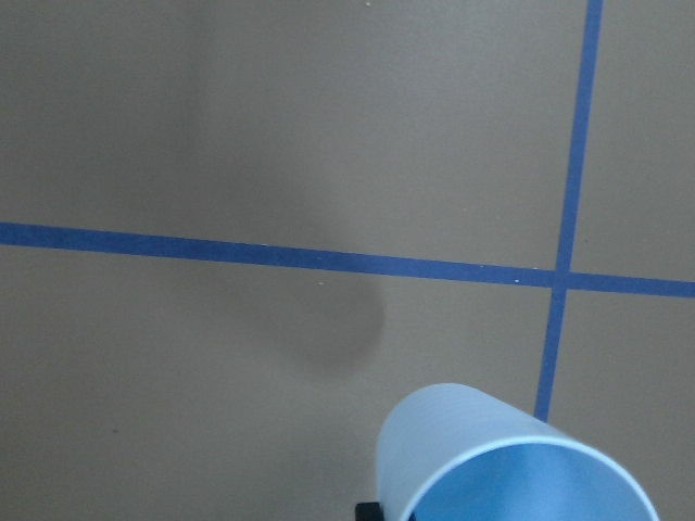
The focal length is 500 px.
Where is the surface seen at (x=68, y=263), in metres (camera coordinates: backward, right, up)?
(-0.232, -0.128, 0.000)

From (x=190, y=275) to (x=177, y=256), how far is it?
0.035ft

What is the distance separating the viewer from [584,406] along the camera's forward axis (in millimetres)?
306

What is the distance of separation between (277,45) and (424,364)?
0.596 feet

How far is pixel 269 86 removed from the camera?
244mm

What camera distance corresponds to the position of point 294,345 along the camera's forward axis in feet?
0.855

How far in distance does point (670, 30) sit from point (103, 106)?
0.313 metres

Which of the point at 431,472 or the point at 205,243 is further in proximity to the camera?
the point at 205,243

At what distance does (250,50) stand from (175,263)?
0.354ft

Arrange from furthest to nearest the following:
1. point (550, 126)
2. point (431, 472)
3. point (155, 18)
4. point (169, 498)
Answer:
point (550, 126)
point (169, 498)
point (155, 18)
point (431, 472)

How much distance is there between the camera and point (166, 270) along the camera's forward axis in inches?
9.54

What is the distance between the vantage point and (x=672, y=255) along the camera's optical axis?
1.017 feet

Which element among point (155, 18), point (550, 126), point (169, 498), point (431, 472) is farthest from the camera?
point (550, 126)

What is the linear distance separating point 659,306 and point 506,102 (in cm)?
16.1

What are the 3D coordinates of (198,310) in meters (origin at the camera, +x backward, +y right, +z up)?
(-0.248, -0.073, -0.024)

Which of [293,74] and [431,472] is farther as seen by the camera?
[293,74]

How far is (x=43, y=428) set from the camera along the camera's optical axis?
0.777ft

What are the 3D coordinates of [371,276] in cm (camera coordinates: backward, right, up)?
(-26.6, 1.3, -0.7)

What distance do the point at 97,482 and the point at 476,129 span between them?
0.864 feet

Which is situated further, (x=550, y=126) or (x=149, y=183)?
(x=550, y=126)

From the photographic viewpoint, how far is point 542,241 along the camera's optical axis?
28.8 cm

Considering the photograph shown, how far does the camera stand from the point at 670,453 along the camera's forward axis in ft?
1.071

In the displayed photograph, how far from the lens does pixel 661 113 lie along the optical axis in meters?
0.297
